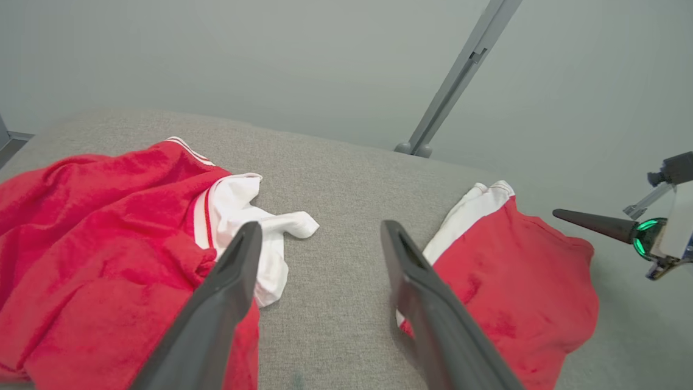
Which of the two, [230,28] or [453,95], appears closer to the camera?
[230,28]

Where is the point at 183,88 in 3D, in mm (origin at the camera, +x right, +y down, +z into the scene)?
(-332, -219, 594)

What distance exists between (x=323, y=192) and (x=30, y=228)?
0.786 ft

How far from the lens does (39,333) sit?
12.0 centimetres

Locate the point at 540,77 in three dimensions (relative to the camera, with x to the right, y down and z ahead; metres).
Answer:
(0.470, -0.284, 0.747)

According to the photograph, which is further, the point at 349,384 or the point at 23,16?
the point at 23,16

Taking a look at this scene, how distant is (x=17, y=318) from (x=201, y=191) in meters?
0.14

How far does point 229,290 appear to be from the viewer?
0.07m

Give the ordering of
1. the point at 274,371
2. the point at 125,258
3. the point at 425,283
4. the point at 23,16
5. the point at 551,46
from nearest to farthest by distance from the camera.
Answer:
the point at 425,283 < the point at 125,258 < the point at 274,371 < the point at 23,16 < the point at 551,46

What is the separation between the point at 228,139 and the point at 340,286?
0.762ft

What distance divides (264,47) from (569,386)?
0.66 m

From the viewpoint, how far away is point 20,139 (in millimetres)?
590

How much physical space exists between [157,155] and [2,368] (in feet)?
0.51

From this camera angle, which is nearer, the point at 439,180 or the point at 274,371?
the point at 274,371

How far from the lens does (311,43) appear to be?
0.59 metres

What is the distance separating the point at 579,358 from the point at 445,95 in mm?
600

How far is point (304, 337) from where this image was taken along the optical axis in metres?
0.21

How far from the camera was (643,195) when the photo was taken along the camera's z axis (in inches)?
46.43

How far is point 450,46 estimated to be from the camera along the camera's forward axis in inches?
25.62

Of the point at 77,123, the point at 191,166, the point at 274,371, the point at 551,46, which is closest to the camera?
the point at 274,371

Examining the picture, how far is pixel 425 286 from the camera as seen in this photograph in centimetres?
7.6

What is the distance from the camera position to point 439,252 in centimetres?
29.9

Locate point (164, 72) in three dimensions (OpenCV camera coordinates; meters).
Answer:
(-0.356, -0.240, 0.567)
